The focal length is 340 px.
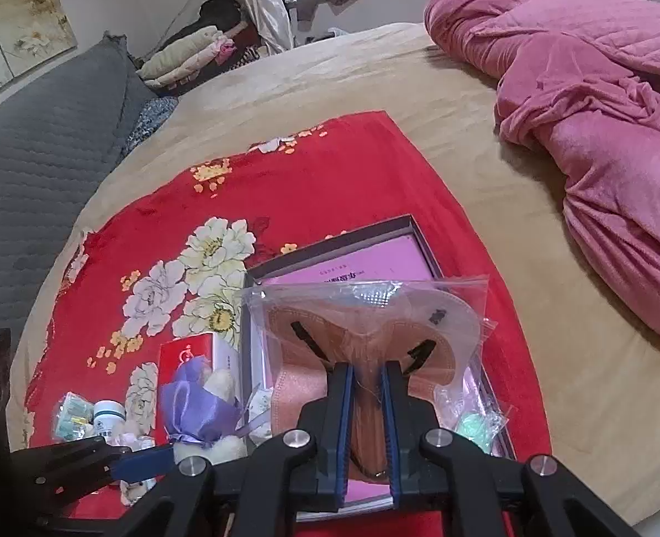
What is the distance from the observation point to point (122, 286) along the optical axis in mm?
573

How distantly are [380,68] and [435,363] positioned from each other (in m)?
1.036

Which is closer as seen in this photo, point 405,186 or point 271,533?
point 271,533

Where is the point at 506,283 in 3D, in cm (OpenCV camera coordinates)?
(19.3, 1.6, 33.6)

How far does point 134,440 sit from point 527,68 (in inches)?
31.31

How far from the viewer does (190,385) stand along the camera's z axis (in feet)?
0.539

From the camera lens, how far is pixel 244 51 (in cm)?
166.4

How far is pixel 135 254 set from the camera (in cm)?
62.2

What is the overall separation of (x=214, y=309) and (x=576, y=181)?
1.634 ft

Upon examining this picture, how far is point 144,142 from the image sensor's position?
3.925 feet

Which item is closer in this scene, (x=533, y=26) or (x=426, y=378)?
(x=426, y=378)

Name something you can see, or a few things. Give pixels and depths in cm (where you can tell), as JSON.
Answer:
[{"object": "peach-pink mask", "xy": [367, 335], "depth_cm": 12.9}, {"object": "pink quilt", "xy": [648, 119]}, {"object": "plush toy", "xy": [206, 407], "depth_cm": 15.6}]

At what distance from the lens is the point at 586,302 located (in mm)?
287

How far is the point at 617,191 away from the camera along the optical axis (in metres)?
0.251

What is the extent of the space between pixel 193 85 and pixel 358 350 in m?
2.005

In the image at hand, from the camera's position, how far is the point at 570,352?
0.264 m

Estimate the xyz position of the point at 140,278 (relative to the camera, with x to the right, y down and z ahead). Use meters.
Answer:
(-0.360, 0.015, 0.568)

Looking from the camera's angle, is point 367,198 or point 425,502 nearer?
point 425,502
